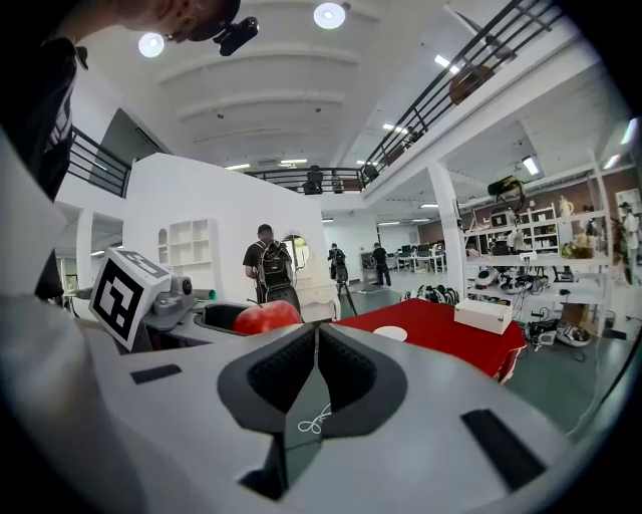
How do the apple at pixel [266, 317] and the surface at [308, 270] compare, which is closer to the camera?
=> The apple at pixel [266, 317]
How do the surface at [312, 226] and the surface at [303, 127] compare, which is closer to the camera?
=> The surface at [312, 226]
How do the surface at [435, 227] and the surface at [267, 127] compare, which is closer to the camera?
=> The surface at [267, 127]
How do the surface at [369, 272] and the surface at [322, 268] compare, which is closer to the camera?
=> The surface at [322, 268]
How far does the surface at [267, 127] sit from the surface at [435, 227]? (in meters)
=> 8.05 meters
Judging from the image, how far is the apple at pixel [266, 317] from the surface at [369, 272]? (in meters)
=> 5.34 meters
